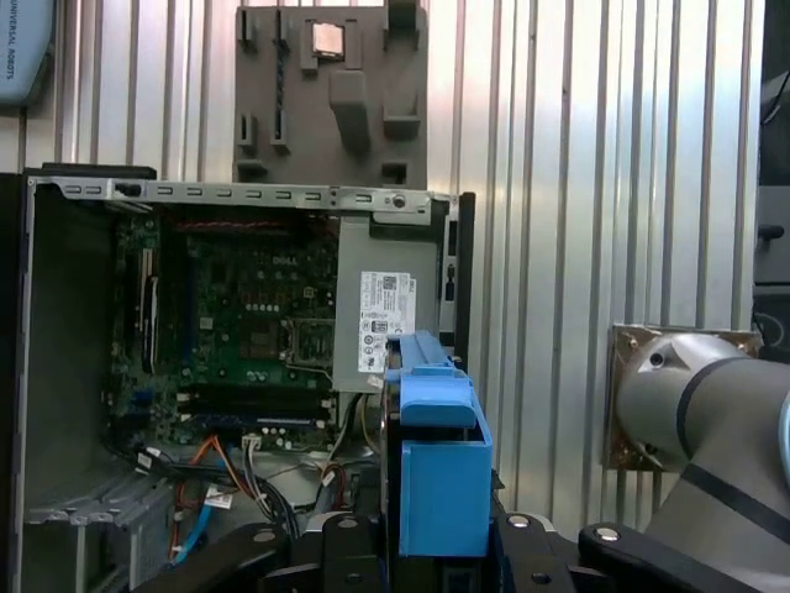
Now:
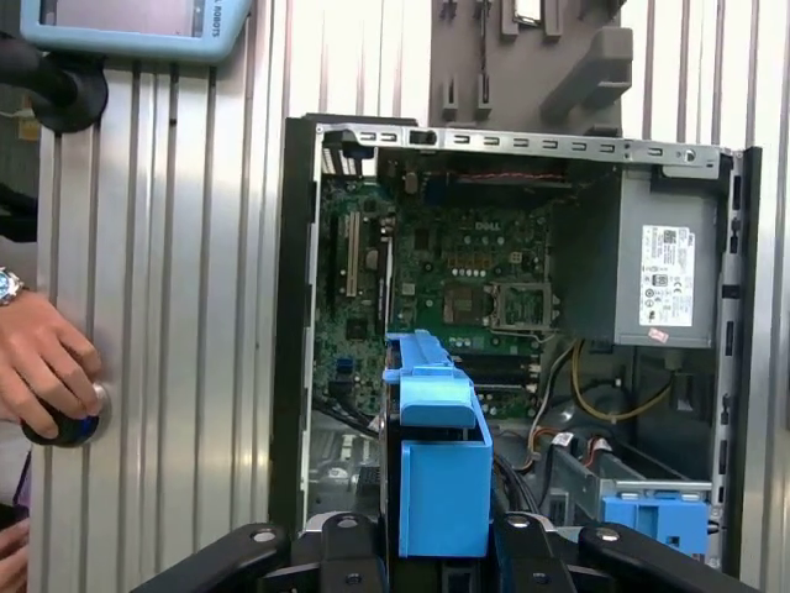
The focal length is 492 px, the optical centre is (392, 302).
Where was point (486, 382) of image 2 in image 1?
[279, 417]
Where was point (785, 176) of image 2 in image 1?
[602, 205]
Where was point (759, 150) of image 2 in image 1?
[472, 195]
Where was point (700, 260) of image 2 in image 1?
[422, 306]
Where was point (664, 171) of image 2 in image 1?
[375, 217]
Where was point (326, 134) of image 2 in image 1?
[40, 186]
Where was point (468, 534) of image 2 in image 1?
moved
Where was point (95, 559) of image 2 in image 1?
out of view
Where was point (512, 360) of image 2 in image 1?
[309, 394]
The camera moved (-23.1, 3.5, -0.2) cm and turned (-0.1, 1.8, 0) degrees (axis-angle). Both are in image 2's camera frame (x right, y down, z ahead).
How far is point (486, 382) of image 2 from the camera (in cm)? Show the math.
In image 1: (279, 417)
Lens distortion: small
Corrected for the turn = (279, 417) rotated by (0.1, -1.8, 0) degrees = (263, 417)
Disparity in x = 263 - 486 = -223 px
Pixels from centre = 263 - 392 = -129 px
Depth = (focal length × move right - pixels from centre × move ahead) / disparity = (492 × (-23.1) - (-129) × (-0.2)) / (-223) = (-11365.2 - 25.8) / (-223) = -11391 / (-223) = 51.1 cm
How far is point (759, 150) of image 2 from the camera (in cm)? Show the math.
In image 1: (472, 195)
Lens distortion: small
Corrected for the turn = (472, 195) rotated by (0.1, -1.8, 0) degrees = (456, 195)
Disparity in x = 456 - 759 = -303 px
Pixels from centre = 456 - 392 = 64 px
Depth = (focal length × move right - pixels from centre × move ahead) / disparity = (492 × (-23.1) - 64 × (-0.2)) / (-303) = (-11365.2 - (-12.8)) / (-303) = -11352.4 / (-303) = 37.5 cm
